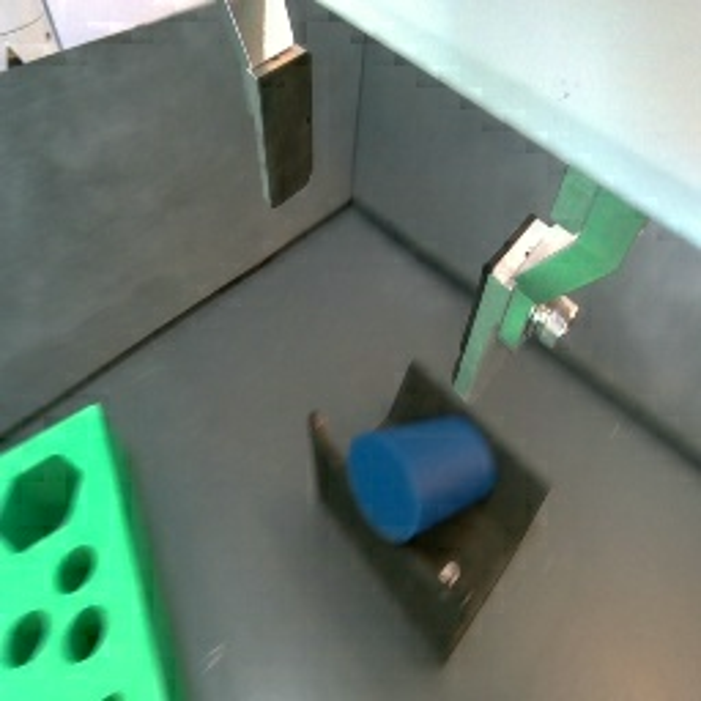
- Looking at this photo, what's the depth of the spot at (58, 105)? Use cm.
- Roughly 38.1 cm from the viewpoint.
- Does the spot at (494, 212) lie beyond 95 cm of the camera?
- no
- closest to cam between the spot at (496, 198) and the spot at (516, 431)?
- The spot at (516, 431), it seems.
- Along the viewing direction, how far away is the spot at (570, 351)? Use cm.
- I'd say 37.5 cm.
- Checking: how far is the spot at (72, 121) from my camera right now? Use cm.
- Roughly 38.6 cm.
- How far is the spot at (540, 88) from me, looking through this camera? Use cm.
- Somewhere near 6.8 cm.
